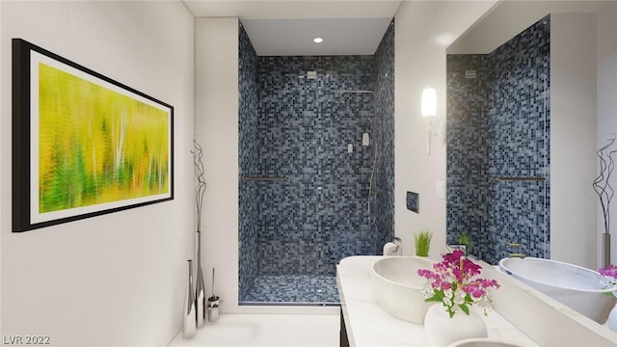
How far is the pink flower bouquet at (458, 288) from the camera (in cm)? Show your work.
Edge pixels: (424, 301), (481, 268)
True size ≈ 21.1 cm
Apparent size = √((481 - 424)² + (301 - 268)²) = 66 px
Focal length ≈ 310 px
Depth = focal length · true size / apparent size = 310 · 21.1 / 66 = 99.1 cm
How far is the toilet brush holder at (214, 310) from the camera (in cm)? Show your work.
Edge pixels: (214, 295), (212, 322)
True size ≈ 23.2 cm
Apparent size = √((214 - 212)² + (322 - 295)²) = 27 px
Depth = focal length · true size / apparent size = 310 · 23.2 / 27 = 266.4 cm
